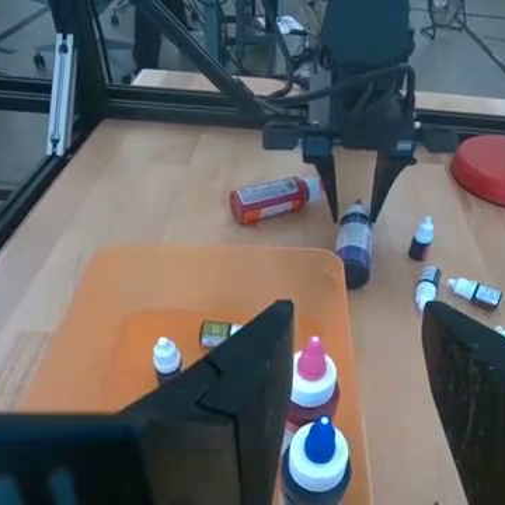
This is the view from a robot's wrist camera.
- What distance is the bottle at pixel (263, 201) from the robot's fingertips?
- 0.372 m away.
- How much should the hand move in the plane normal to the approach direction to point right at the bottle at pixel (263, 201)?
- Move 0.072 m to the left and 0.060 m down.
